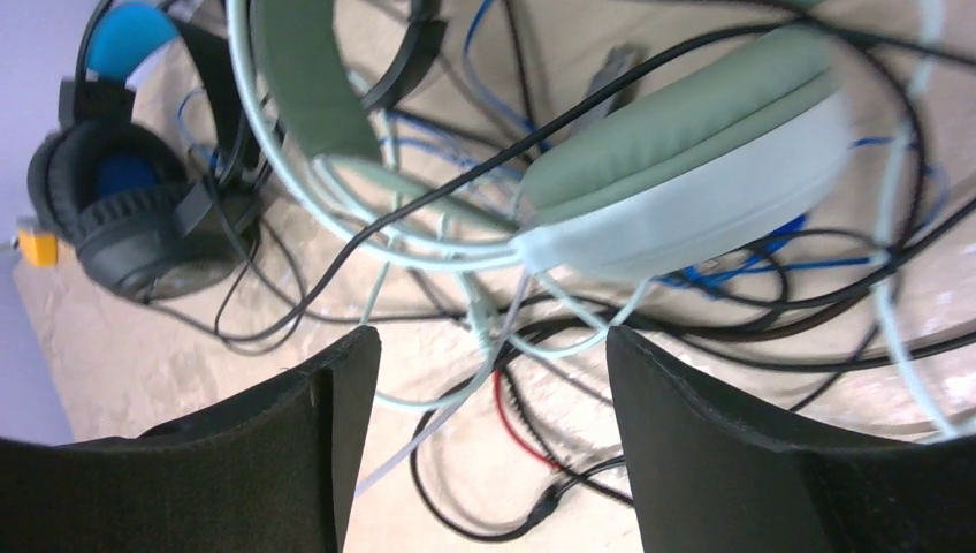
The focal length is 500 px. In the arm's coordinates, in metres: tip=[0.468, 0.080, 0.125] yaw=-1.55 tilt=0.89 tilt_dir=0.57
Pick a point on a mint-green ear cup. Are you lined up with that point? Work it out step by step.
Mint-green ear cup: at (733, 100)
Spot straight below the gripper: (616, 283)
Error right in the picture ≈ 0.058 m
Error up in the picture ≈ 0.065 m
Picture right, in the arm's axes = (cos(yaw), sin(yaw)) = (cos(-1.55), sin(-1.55)) = (0.021, -1.000)
Picture up, in the arm's axes = (-sin(yaw), cos(yaw)) = (1.000, 0.021)
Move = error right · picture right + error up · picture up = 0.058 · (0.021, -1.000) + 0.065 · (1.000, 0.021) = (0.066, -0.057) m
New position = tip + move = (0.468, 0.080) + (0.066, -0.057) = (0.534, 0.023) m
Length of the move = √(0.066² + (-0.057)²) = 0.087 m
Lined up (within 0.02 m)? 0.087 ≥ 0.02, so no
